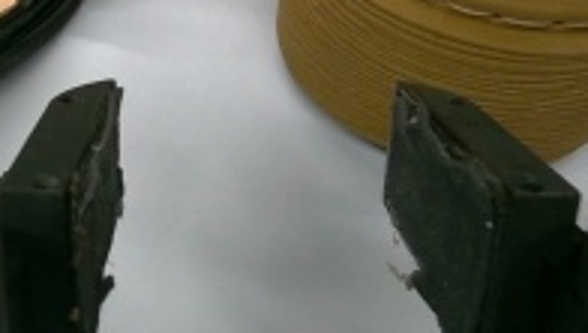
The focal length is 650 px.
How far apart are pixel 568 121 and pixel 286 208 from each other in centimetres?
6.0

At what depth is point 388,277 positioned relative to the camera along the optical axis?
0.146m

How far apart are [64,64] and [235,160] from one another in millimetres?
53

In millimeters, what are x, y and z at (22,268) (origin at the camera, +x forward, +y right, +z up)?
(71, -30, -11)

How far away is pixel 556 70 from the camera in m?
0.125

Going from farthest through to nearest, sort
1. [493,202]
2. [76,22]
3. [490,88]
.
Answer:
[76,22]
[490,88]
[493,202]

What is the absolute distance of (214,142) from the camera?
15.7 centimetres

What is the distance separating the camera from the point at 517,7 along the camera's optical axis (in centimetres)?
11.9

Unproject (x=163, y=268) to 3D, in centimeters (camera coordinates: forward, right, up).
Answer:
(14.3, -2.9, -2.2)

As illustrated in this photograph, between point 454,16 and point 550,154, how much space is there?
4.4 cm

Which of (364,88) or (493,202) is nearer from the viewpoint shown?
(493,202)

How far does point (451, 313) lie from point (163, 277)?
74 mm

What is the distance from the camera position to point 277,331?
0.139 meters

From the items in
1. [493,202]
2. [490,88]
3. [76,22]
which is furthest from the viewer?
[76,22]

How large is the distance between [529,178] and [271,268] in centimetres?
7.9

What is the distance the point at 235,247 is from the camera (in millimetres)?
146

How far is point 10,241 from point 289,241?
8.4 centimetres

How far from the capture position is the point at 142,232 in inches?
5.76

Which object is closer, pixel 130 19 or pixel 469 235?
pixel 469 235

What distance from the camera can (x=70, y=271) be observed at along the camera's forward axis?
72mm

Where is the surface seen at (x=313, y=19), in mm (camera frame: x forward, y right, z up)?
(138, 4, 31)

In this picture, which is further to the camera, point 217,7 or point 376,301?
point 217,7

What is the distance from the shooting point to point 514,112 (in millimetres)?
134
